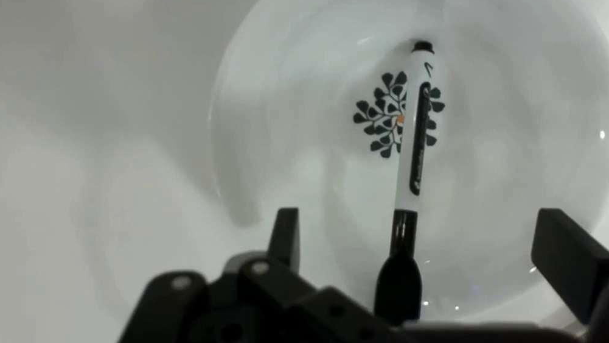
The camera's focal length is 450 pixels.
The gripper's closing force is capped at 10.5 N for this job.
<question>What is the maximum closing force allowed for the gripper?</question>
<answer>10.5 N</answer>
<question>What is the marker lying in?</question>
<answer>A bowl</answer>
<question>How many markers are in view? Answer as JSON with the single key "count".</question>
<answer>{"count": 1}</answer>
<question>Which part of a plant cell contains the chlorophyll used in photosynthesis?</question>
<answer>Chlorophyll is found in the chloroplasts.</answer>
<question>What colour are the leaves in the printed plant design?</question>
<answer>The printed leaves are black or very dark grey.</answer>
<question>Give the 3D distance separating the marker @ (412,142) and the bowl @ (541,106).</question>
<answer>I get 6.5 centimeters.</answer>
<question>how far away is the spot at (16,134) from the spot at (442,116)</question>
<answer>I get 22.0 centimeters.</answer>
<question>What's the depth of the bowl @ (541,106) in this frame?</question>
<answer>20.1 centimeters or so.</answer>
